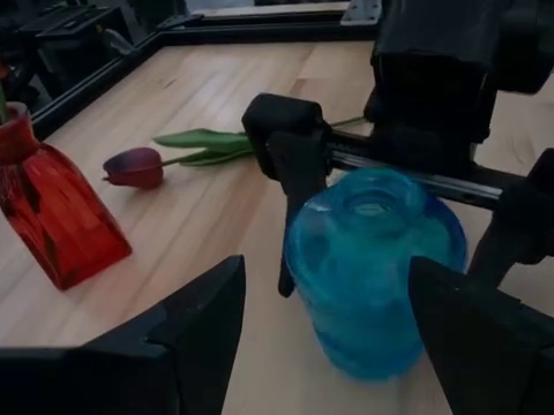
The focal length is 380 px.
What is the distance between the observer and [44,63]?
202.7cm

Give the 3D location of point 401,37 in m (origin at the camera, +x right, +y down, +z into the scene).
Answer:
(0.050, -0.068, 0.146)

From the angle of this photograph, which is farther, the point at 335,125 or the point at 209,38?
the point at 209,38

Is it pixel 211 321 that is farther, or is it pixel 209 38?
pixel 209 38

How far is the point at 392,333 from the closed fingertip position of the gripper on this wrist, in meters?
0.059

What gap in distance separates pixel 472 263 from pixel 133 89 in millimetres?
461

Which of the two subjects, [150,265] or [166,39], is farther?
[166,39]

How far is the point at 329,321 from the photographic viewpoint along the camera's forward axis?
151mm

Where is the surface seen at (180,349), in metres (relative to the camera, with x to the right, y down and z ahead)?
(-0.016, 0.023, 0.062)

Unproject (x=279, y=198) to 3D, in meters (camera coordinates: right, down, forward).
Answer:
(0.003, -0.007, 0.288)

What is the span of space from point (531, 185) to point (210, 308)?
14.3cm

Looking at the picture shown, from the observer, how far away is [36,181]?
0.223 m

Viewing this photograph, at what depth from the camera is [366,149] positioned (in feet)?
0.639

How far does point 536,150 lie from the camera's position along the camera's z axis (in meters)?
0.284

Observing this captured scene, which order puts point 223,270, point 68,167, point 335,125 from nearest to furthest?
point 223,270 < point 68,167 < point 335,125

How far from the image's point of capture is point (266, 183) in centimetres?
30.3

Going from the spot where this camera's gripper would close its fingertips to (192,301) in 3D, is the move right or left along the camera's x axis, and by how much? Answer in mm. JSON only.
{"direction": "left", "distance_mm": 33}

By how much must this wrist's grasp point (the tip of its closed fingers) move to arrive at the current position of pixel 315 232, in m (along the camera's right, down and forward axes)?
(0.000, -0.010, 0.044)

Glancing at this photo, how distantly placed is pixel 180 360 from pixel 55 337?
0.686ft

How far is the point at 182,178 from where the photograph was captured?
0.328 meters

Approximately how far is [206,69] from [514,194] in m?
0.438

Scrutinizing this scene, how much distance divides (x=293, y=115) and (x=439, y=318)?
12.8 cm

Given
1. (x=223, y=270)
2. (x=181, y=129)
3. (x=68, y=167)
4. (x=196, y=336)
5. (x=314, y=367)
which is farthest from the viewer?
(x=181, y=129)

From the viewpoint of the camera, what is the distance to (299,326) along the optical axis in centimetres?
20.7

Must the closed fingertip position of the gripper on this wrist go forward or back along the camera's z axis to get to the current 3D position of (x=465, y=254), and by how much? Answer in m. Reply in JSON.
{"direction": "forward", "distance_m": 0.036}

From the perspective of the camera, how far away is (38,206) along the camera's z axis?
0.228 m

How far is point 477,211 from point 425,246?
0.432ft
